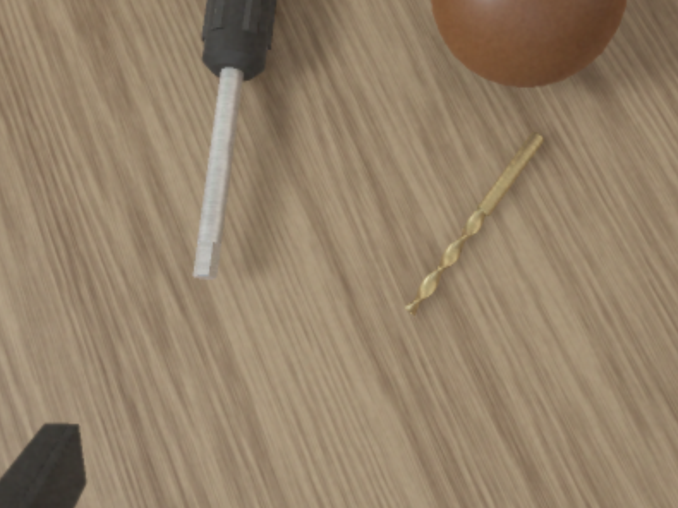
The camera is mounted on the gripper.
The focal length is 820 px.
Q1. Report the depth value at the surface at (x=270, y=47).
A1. The camera's distance to the surface at (x=270, y=47) comes out to 25.6cm.

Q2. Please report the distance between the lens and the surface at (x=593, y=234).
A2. Looking through the camera, the surface at (x=593, y=234) is about 24.5cm away.

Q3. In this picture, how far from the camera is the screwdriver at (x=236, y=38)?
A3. The screwdriver at (x=236, y=38) appears at a camera distance of 24.5cm.

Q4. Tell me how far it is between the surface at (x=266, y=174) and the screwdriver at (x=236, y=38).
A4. The surface at (x=266, y=174) and the screwdriver at (x=236, y=38) are 4.2cm apart.

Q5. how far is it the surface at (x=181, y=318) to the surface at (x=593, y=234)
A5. Straight-line distance, the surface at (x=181, y=318) to the surface at (x=593, y=234): 12.6cm.

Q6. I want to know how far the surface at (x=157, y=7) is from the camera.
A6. Looking through the camera, the surface at (x=157, y=7) is about 27.2cm away.

